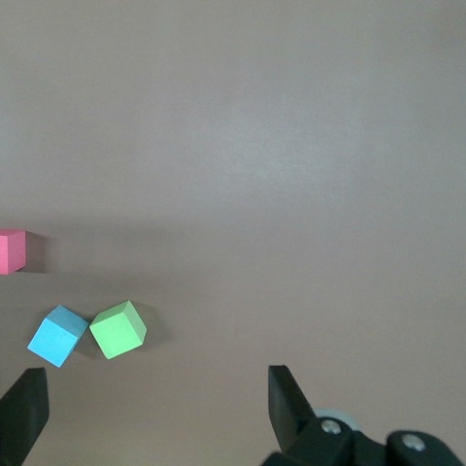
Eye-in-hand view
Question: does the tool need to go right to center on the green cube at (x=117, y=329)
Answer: No

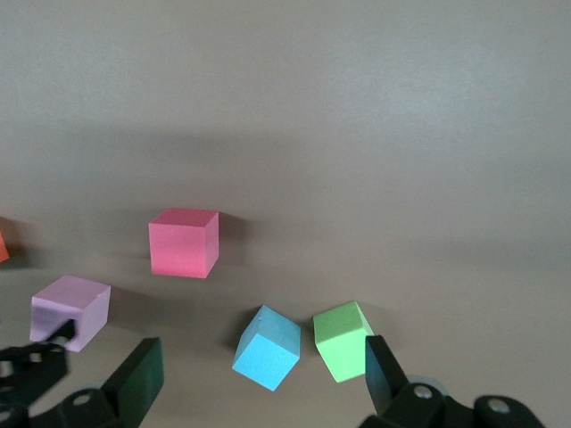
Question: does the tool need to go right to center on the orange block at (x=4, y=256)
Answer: No

